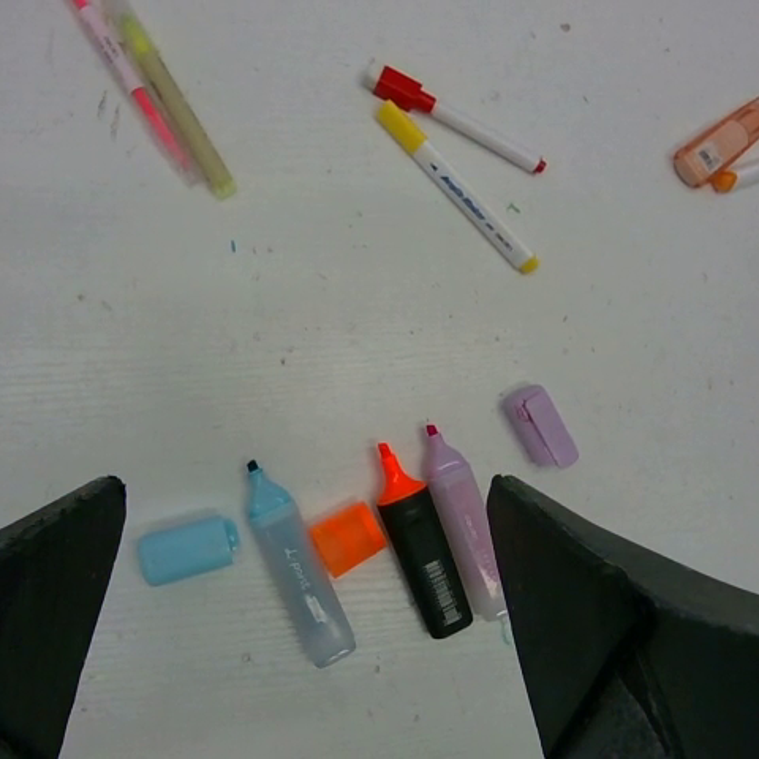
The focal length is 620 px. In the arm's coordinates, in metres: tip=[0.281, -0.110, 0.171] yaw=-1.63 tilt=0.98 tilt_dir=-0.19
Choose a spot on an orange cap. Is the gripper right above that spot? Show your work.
Orange cap: at (347, 538)
Where the gripper would land: (268, 475)
Offset right in the picture: about 0.038 m
Offset up in the picture: about -0.030 m
Picture right, in the arm's axes = (cos(yaw), sin(yaw)) = (cos(-1.63), sin(-1.63)) = (-0.059, -0.998)
Picture up, in the arm's axes = (-sin(yaw), cos(yaw)) = (0.998, -0.059)
Move = offset right * picture right + offset up * picture up = 0.038 * (-0.059, -0.998) + (-0.030) * (0.998, -0.059) = (-0.032, -0.036) m
Goal = tip + move = (0.281, -0.110) + (-0.032, -0.036) = (0.249, -0.146) m
Length of the move = sqrt((-0.032)^2 + (-0.036)^2) = 0.048 m
Lined up (within 0.02 m)? 0.048 >= 0.02, so no
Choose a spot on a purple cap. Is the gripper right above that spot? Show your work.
Purple cap: at (533, 415)
Where the gripper would land: (268, 475)
Offset right in the picture: about 0.135 m
Offset up in the picture: about 0.030 m
Picture right, in the arm's axes = (cos(yaw), sin(yaw)) = (cos(-1.63), sin(-1.63)) = (-0.059, -0.998)
Picture up, in the arm's axes = (-sin(yaw), cos(yaw)) = (0.998, -0.059)
Move = offset right * picture right + offset up * picture up = 0.135 * (-0.059, -0.998) + 0.030 * (0.998, -0.059) = (0.022, -0.137) m
Goal = tip + move = (0.281, -0.110) + (0.022, -0.137) = (0.303, -0.247) m
Length of the move = sqrt(0.022^2 + (-0.137)^2) = 0.139 m
Lined up (within 0.02 m)? 0.139 >= 0.02, so no
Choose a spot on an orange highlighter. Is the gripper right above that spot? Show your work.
Orange highlighter: at (712, 151)
Where the gripper would land: (268, 475)
Offset right in the picture: about 0.262 m
Offset up in the picture: about 0.191 m
Picture right, in the arm's axes = (cos(yaw), sin(yaw)) = (cos(-1.63), sin(-1.63)) = (-0.059, -0.998)
Picture up, in the arm's axes = (-sin(yaw), cos(yaw)) = (0.998, -0.059)
Move = offset right * picture right + offset up * picture up = 0.262 * (-0.059, -0.998) + 0.191 * (0.998, -0.059) = (0.175, -0.273) m
Goal = tip + move = (0.281, -0.110) + (0.175, -0.273) = (0.456, -0.383) m
Length of the move = sqrt(0.175^2 + (-0.273)^2) = 0.324 m
Lined up (within 0.02 m)? 0.324 >= 0.02, so no
